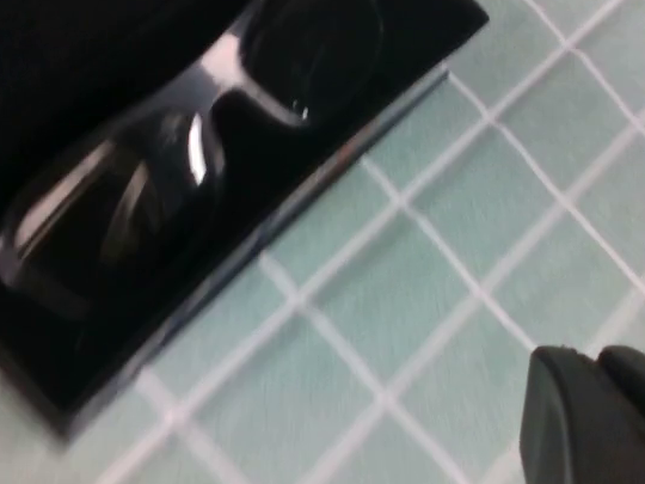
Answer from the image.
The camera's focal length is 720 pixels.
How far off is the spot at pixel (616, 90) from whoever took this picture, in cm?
26.8 cm.
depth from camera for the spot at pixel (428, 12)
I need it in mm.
224 mm.
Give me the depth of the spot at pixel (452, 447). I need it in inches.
8.6 in.
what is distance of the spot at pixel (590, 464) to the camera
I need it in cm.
7.9 cm.
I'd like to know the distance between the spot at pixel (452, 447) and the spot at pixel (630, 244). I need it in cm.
9.7 cm.
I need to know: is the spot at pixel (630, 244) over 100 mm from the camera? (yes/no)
Yes.
